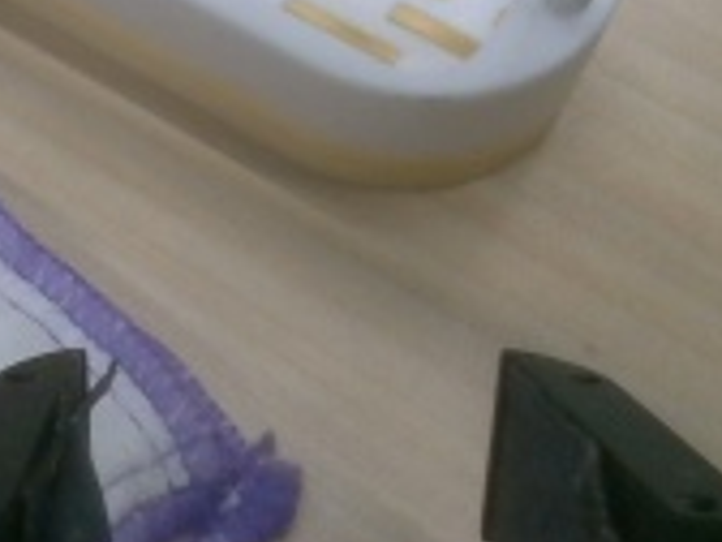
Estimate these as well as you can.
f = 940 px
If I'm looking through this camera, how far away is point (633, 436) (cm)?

The depth is 8.4 centimeters.

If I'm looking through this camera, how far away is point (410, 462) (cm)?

The depth is 14.1 centimeters.

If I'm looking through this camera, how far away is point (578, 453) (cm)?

The depth is 8.4 centimeters.

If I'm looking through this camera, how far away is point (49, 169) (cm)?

The depth is 15.6 centimeters.

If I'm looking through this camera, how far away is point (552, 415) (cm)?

The depth is 8.9 centimeters.

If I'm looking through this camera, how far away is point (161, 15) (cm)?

The depth is 15.1 centimeters.

